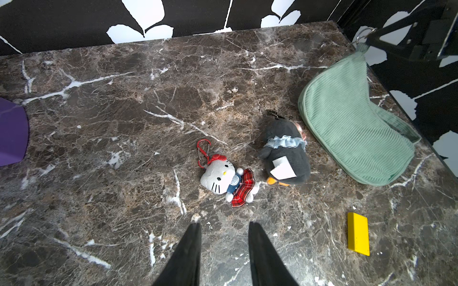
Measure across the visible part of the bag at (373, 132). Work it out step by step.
True size ≈ 27.6 cm
Edge pixels: (325, 70), (403, 172)
Apparent size = √((403 − 325)² + (172 − 70)²) = 128 px
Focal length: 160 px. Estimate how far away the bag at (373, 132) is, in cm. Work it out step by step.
Depth = focal length × true size ÷ apparent size = 160 × 27.6 ÷ 128 = 34.5 cm
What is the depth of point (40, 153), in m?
0.249
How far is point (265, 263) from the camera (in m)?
0.061
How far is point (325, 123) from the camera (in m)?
0.368
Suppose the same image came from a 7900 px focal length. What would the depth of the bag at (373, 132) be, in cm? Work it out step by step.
Depth = focal length × true size ÷ apparent size = 7900 × 27.6 ÷ 128 = 1703.4 cm
